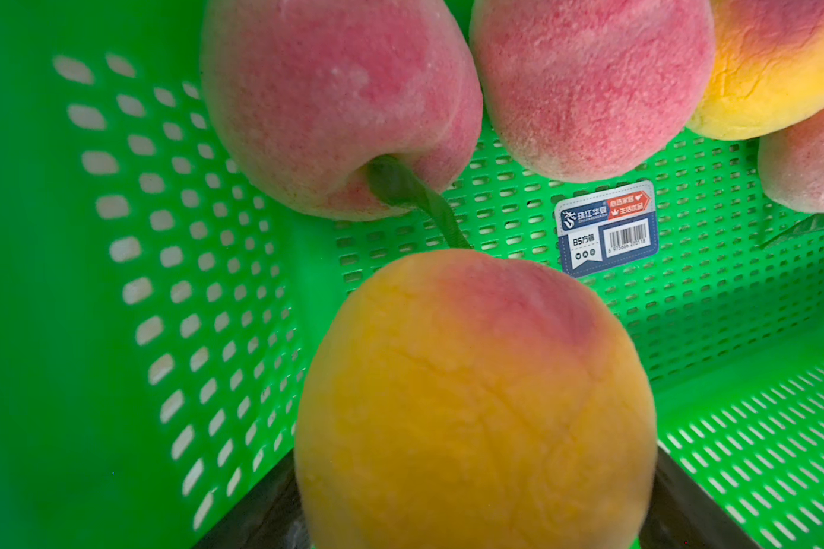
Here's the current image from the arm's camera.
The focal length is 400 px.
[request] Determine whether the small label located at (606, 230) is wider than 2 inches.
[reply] no
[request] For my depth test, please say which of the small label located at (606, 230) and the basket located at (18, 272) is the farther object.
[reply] small label
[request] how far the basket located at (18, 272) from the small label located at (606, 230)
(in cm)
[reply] 17.9
